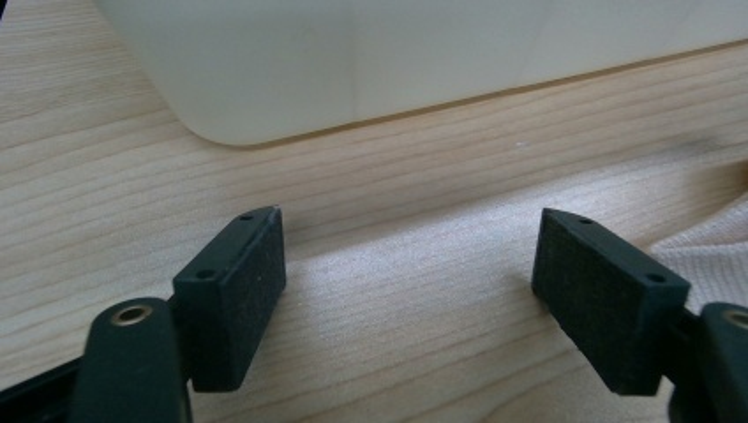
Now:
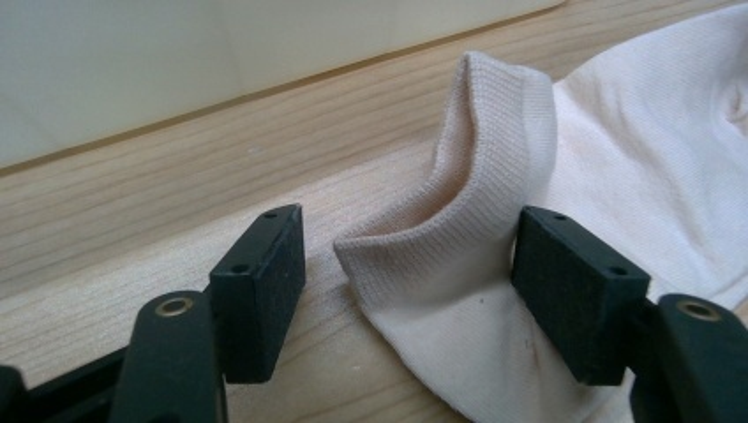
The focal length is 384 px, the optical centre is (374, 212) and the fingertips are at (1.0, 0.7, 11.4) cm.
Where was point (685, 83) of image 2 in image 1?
out of view
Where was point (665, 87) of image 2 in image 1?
out of view
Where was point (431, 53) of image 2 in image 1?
[686, 64]
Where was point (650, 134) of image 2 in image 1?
out of view
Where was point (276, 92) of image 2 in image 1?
[532, 89]
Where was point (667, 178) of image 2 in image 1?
out of view
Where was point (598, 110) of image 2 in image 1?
out of view
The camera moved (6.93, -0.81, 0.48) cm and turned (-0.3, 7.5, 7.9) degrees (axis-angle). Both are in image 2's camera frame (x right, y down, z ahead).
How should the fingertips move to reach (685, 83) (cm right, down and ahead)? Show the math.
In image 1: out of view, so can't triangulate
Estimated depth ≈ 13.0 cm
Right of the camera = (x - centre x) · depth / focal length = (685 - 374) · 13.0 / 384 = 10.5 cm
Down from the camera = (y - centre y) · depth / focal length = (83 - 212) · 13.0 / 384 = -4.4 cm
Offset = (right, down, depth) - fingertips = (10.5, -4.4, 13.0) - (1.0, 0.7, 11.4) = (9.5, -5.1, 1.6) cm
Between the fingers? no
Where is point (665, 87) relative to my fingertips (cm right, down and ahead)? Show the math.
In image 1: out of view, so can't triangulate
Estimated depth ≈ 12.9 cm
Right of the camera = (x - centre x) · depth / focal length = (665 - 374) · 12.9 / 384 = 9.8 cm
Down from the camera = (y - centre y) · depth / focal length = (87 - 212) · 12.9 / 384 = -4.2 cm
Offset = (right, down, depth) - fingertips = (9.8, -4.2, 12.9) - (1.0, 0.7, 11.4) = (8.8, -4.9, 1.5) cm
Between the fingers? no
